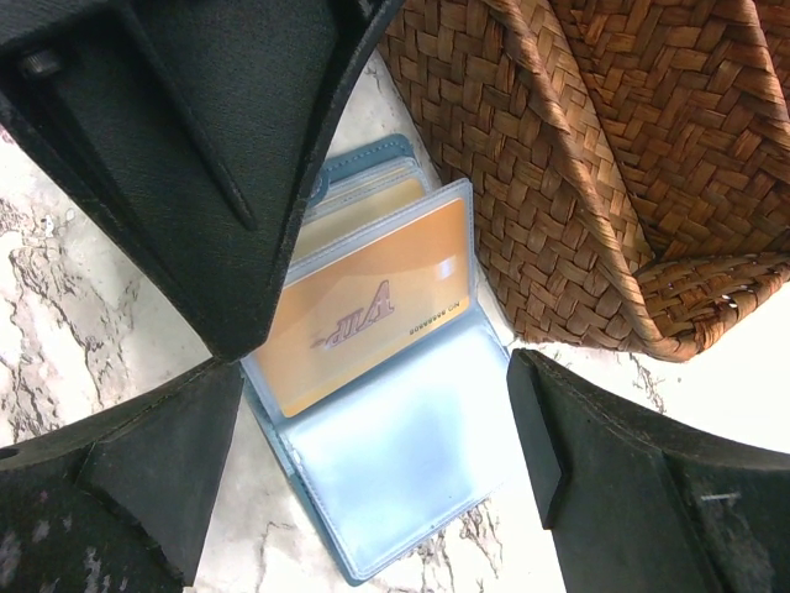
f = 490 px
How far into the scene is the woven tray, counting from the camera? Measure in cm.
25

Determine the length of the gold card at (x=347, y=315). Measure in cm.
8

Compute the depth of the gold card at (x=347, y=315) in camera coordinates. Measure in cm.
16

